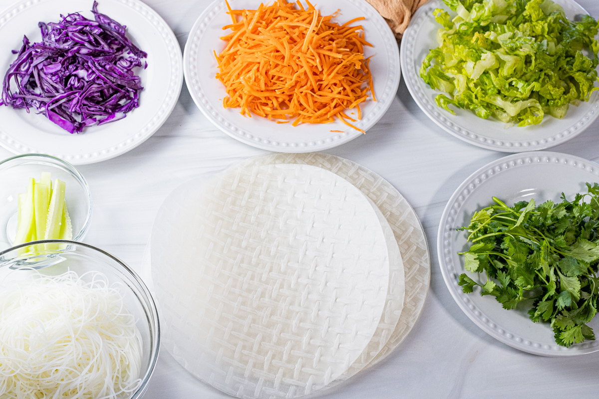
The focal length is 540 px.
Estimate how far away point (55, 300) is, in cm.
44.9
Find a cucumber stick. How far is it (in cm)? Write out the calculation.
Location: (43, 212)
Edges: (39, 239), (49, 173)
Size in pixels = √((49 - 39)² + (239 - 173)²) = 67 px
Actual size ≈ 6.2 cm
Depth = focal length × actual size / size in pixels = 540 × 6.2 / 67 = 50.0 cm
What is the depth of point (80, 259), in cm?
47.0
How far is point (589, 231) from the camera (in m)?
0.52
